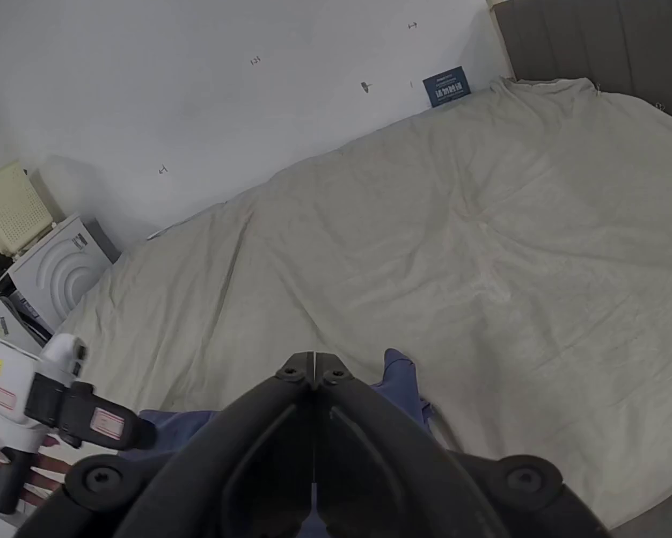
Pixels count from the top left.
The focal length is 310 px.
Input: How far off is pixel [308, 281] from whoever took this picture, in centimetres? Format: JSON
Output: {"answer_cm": 50.5}
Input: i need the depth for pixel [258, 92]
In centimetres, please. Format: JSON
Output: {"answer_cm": 102.3}
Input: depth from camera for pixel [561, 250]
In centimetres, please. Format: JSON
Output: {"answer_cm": 31.9}
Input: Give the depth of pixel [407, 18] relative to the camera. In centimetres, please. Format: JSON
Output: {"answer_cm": 84.6}
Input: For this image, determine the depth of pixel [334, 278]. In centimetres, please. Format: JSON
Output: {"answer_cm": 48.3}
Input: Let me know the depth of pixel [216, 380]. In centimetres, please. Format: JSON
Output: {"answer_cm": 40.8}
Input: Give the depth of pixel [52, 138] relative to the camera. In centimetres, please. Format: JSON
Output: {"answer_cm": 107.2}
